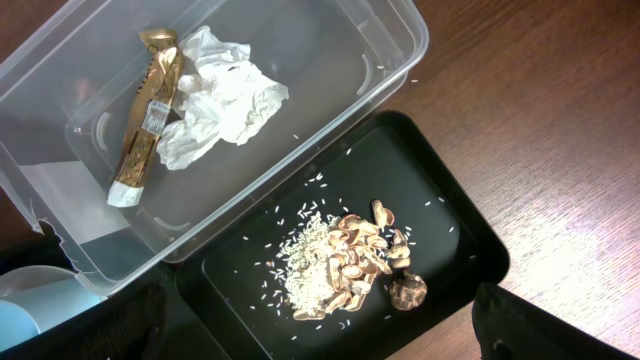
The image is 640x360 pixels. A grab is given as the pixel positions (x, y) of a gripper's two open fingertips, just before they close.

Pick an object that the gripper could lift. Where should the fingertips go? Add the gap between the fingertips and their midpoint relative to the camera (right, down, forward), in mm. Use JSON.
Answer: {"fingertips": [[379, 301], [433, 278]], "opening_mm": 58, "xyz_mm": [89, 110, 324]}

